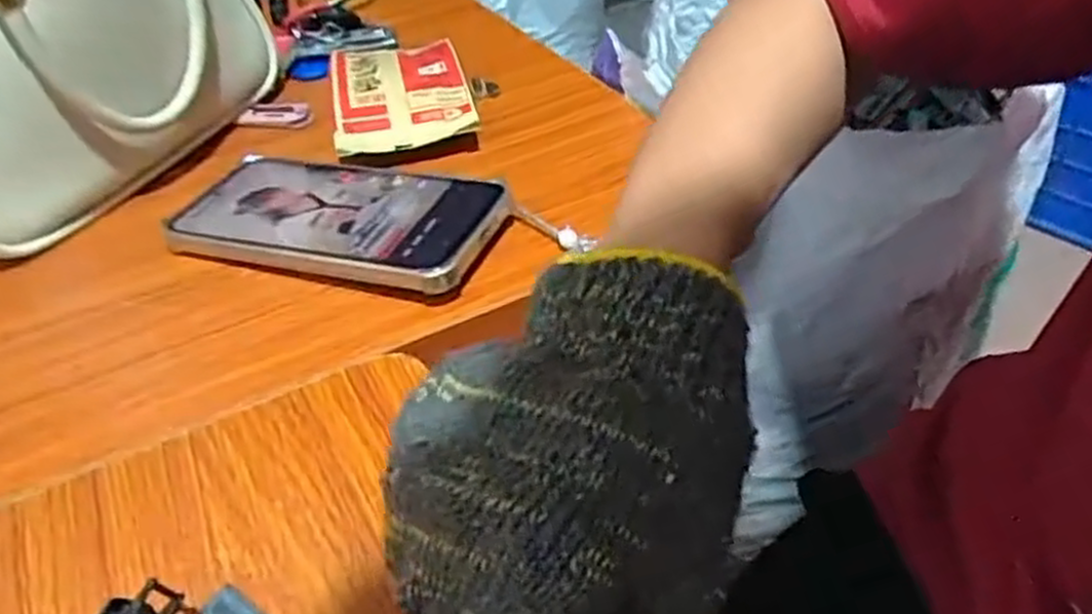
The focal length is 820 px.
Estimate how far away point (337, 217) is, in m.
0.412
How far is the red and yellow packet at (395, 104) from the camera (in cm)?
51.8
